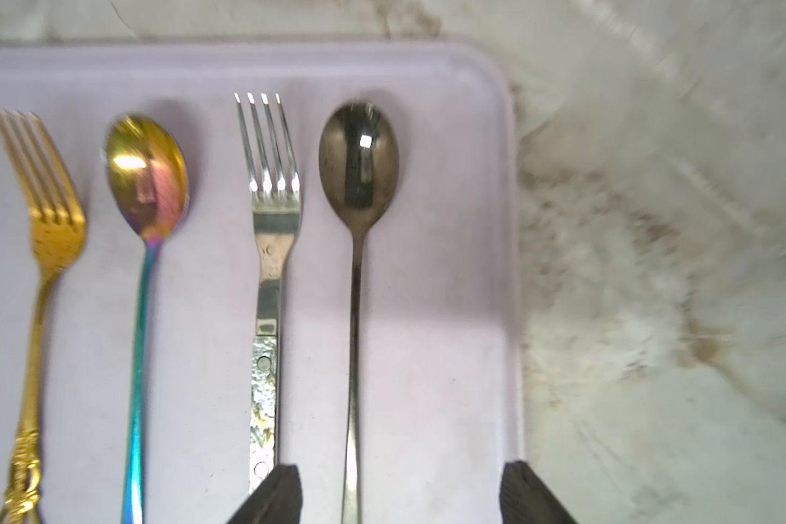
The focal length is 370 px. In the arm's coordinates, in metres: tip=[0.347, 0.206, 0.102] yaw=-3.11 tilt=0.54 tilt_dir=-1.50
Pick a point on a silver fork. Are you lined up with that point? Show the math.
Silver fork: at (273, 183)
Where the gripper would land: (409, 396)
Offset right in the picture ≈ -0.070 m
Offset up in the picture ≈ 0.099 m
Picture right, in the arm's axes = (cos(yaw), sin(yaw)) = (cos(-3.11), sin(-3.11)) = (-1.000, -0.032)
Picture up, in the arm's axes = (-sin(yaw), cos(yaw)) = (0.032, -1.000)
Move = offset right × picture right + offset up × picture up = -0.070 × (-1.000, -0.032) + 0.099 × (0.032, -1.000) = (0.073, -0.097) m
Goal = tip + move = (0.347, 0.206) + (0.073, -0.097) = (0.420, 0.109) m
Distance to move = √(0.073² + (-0.097)²) = 0.121 m
Lined up (within 0.02 m)? 0.121 ≥ 0.02, so no
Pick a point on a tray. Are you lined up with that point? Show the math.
Tray: at (441, 430)
Where the gripper would land: (409, 396)
Offset right in the picture ≈ 0.016 m
Offset up in the picture ≈ -0.015 m
Picture right, in the arm's axes = (cos(yaw), sin(yaw)) = (cos(-3.11), sin(-3.11)) = (-1.000, -0.032)
Picture up, in the arm's axes = (-sin(yaw), cos(yaw)) = (0.032, -1.000)
Move = offset right × picture right + offset up × picture up = 0.016 × (-1.000, -0.032) + (-0.015) × (0.032, -1.000) = (-0.016, 0.014) m
Goal = tip + move = (0.347, 0.206) + (-0.016, 0.014) = (0.331, 0.220) m
Distance to move = √((-0.016)² + 0.014²) = 0.021 m
Lined up (within 0.02 m)? 0.021 ≥ 0.02, so no
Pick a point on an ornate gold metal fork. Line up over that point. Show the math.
Ornate gold metal fork: at (57, 220)
Where the gripper would land: (409, 396)
Offset right in the picture ≈ -0.174 m
Offset up in the picture ≈ 0.080 m
Picture right, in the arm's axes = (cos(yaw), sin(yaw)) = (cos(-3.11), sin(-3.11)) = (-1.000, -0.032)
Picture up, in the arm's axes = (-sin(yaw), cos(yaw)) = (0.032, -1.000)
Move = offset right × picture right + offset up × picture up = -0.174 × (-1.000, -0.032) + 0.080 × (0.032, -1.000) = (0.177, -0.074) m
Goal = tip + move = (0.347, 0.206) + (0.177, -0.074) = (0.524, 0.132) m
Distance to move = √(0.177² + (-0.074)²) = 0.192 m
Lined up already (within 0.02 m)? 0.192 ≥ 0.02, so no
